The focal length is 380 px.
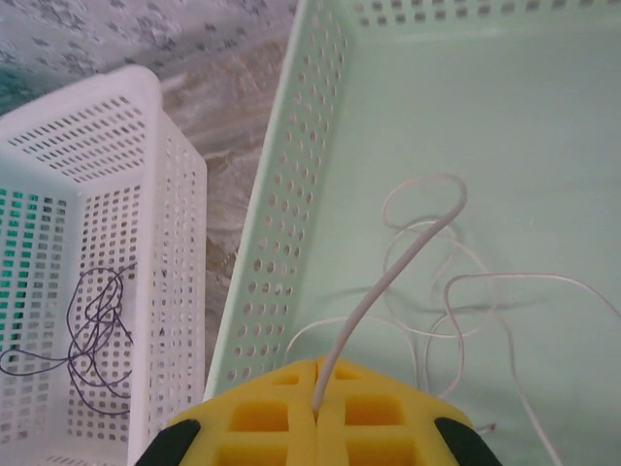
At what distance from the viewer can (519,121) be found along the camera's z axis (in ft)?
0.848

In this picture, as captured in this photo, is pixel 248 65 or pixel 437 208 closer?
pixel 437 208

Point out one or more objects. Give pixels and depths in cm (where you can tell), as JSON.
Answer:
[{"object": "green basket", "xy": [291, 194], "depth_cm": 27.3}, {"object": "white cable", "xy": [388, 277]}]

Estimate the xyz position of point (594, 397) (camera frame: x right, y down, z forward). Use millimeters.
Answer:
(162, 94, 215)

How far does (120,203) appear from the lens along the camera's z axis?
0.410m

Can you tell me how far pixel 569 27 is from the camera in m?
0.252

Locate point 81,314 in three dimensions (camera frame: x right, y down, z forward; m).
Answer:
(-0.249, 0.087, 0.405)

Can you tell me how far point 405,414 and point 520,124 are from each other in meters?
0.254

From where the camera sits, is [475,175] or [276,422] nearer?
[276,422]

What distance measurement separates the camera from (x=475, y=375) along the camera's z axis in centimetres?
24.3

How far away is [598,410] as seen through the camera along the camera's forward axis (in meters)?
0.213

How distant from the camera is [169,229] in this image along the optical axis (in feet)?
0.916

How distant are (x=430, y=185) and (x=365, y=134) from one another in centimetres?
6.9

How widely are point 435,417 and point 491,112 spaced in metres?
0.259

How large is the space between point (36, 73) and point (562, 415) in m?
0.609

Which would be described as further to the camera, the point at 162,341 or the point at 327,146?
the point at 327,146

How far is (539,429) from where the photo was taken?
221mm

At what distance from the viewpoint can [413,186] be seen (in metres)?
0.282
